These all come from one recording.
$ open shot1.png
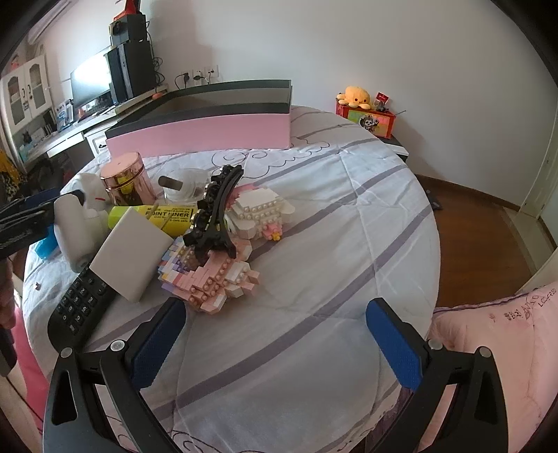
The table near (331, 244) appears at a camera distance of 14.4 cm.
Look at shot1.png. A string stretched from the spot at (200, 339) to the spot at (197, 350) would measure 0.6 cm.
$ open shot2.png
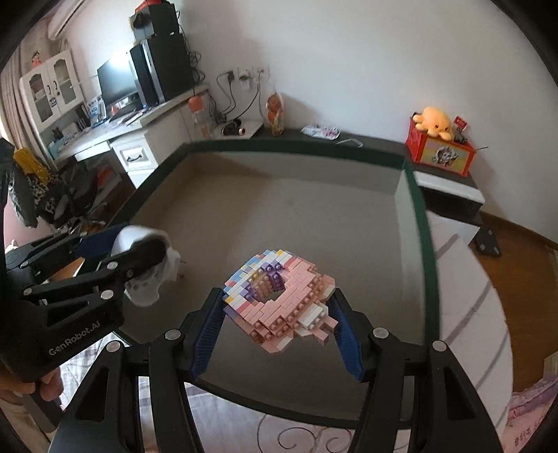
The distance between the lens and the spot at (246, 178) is 26.2 cm.
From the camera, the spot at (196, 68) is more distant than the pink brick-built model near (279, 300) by 77.3 cm.
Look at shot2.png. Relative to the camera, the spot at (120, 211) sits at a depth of 17.9 cm.
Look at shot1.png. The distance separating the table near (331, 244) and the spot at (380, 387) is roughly 9.7 cm.
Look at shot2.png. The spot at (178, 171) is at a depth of 25.2 cm.
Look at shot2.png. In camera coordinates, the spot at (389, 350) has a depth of 6.3 cm.
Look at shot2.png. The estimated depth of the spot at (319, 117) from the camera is 97.8 cm.
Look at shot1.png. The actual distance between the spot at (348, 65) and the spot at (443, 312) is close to 131.0 cm.
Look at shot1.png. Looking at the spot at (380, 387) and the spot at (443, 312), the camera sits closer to the spot at (380, 387).
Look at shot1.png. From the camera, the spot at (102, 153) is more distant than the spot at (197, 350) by 20.3 cm.
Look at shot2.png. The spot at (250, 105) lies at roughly 101.3 cm from the camera.
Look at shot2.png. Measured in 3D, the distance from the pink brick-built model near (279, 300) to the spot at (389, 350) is 5.4 cm.
